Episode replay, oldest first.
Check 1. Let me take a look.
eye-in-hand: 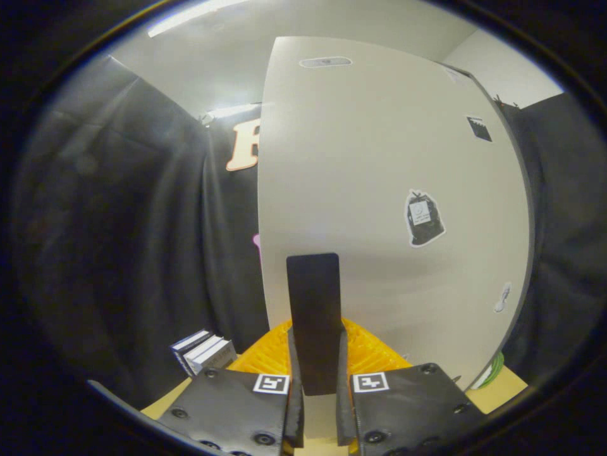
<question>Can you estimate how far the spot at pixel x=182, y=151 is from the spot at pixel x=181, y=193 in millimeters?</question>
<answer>229 mm or so.</answer>
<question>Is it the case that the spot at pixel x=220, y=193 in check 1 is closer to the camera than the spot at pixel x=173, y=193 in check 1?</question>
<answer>no</answer>
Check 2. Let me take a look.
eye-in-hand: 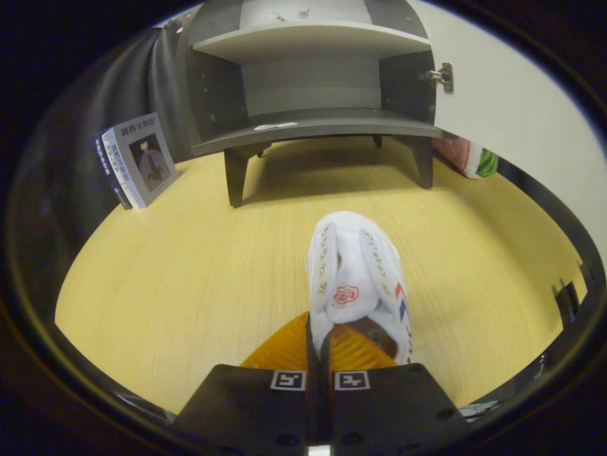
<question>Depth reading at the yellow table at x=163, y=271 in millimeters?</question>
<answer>Roughly 227 mm.</answer>
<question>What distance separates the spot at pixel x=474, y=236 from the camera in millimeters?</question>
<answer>The depth is 209 mm.</answer>
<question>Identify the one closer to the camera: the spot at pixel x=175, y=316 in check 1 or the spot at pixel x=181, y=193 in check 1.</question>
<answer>The spot at pixel x=175, y=316 in check 1.</answer>
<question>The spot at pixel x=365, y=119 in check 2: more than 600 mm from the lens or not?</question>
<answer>no</answer>
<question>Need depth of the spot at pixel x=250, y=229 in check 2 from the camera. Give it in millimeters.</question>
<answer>That's 279 mm.</answer>
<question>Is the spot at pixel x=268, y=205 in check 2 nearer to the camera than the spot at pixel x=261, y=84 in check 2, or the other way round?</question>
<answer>The spot at pixel x=268, y=205 in check 2, it seems.</answer>
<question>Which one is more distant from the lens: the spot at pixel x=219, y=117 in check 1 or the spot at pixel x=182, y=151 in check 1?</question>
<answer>The spot at pixel x=219, y=117 in check 1 sits farther back.</answer>
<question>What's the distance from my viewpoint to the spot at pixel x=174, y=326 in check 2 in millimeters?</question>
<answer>160 mm or so.</answer>
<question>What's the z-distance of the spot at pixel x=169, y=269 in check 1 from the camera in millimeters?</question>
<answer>I'd say 671 mm.</answer>
